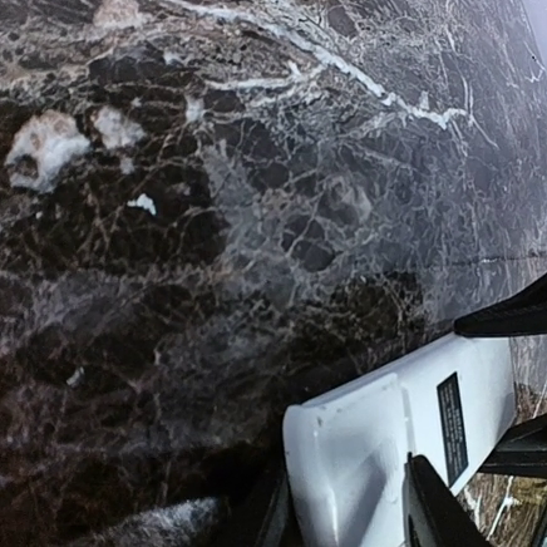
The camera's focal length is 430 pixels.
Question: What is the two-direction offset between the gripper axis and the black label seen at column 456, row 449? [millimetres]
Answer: 36 mm to the right, 26 mm down

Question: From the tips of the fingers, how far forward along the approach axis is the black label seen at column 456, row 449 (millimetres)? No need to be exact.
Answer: 28 mm

